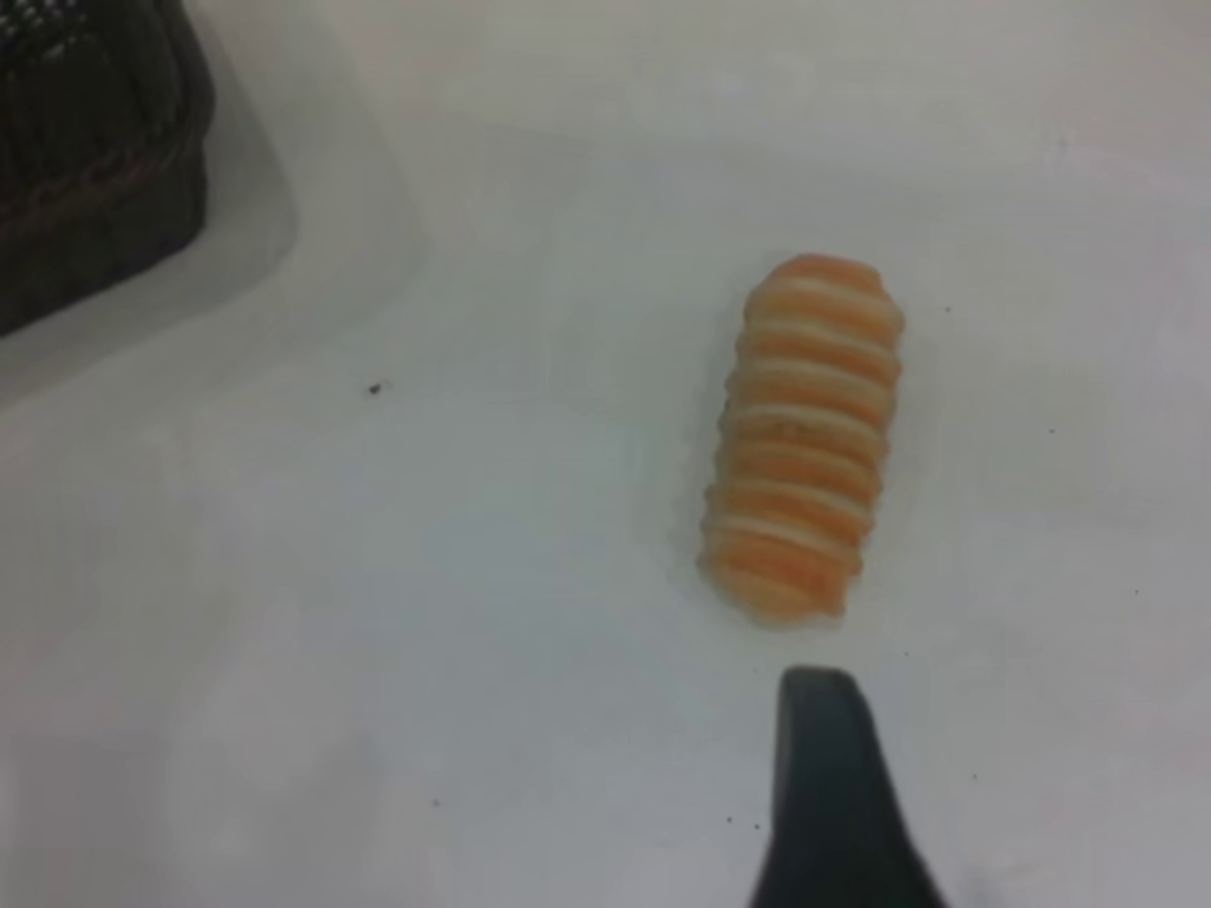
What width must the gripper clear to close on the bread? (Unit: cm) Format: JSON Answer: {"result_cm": 6.3}
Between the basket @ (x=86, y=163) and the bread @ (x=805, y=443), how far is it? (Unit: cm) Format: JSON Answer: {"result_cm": 30.3}
